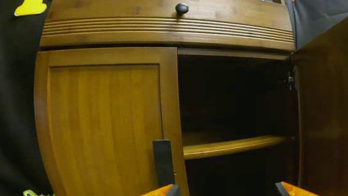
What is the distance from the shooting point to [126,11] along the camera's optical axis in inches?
14.47

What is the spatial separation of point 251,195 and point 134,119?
0.611 metres

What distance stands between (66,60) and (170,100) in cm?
22.2

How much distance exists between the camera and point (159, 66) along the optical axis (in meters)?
0.375

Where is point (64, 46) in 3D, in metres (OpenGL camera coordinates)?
(-0.221, 0.108, -0.346)

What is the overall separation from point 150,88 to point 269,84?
35.1 cm

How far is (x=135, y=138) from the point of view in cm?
36.6

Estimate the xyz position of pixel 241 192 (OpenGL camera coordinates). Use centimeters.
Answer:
(25.2, -44.5, -71.2)

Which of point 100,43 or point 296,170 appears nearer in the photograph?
point 100,43

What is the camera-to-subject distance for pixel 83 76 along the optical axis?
352mm

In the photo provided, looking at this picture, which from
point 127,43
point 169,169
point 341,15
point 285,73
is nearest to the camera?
point 169,169

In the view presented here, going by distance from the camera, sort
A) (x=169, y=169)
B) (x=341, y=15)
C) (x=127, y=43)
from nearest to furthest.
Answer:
(x=169, y=169), (x=127, y=43), (x=341, y=15)

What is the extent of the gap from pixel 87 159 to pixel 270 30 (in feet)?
1.639

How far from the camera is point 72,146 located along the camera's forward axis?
34.3 cm

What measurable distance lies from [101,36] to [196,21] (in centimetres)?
19.3

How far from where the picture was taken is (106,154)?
0.355 meters

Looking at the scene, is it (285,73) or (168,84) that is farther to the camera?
(285,73)

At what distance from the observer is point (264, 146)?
413mm

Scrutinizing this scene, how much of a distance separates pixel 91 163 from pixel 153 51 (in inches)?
10.57

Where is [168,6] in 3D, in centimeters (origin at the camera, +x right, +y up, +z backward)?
(-2.1, 21.1, -38.1)

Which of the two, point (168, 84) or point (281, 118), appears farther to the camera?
point (281, 118)

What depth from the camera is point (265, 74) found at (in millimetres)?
548

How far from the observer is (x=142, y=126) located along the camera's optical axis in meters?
0.369
